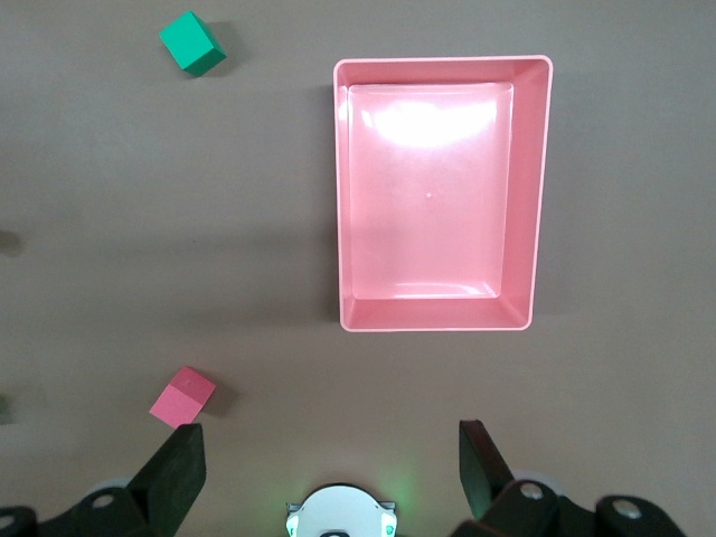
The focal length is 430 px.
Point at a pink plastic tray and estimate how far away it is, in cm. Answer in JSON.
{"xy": [441, 137], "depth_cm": 58.4}
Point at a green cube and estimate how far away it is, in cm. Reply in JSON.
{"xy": [187, 38], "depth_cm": 51.6}
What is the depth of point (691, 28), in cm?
54.3
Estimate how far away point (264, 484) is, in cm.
73.9
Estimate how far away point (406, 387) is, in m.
0.684
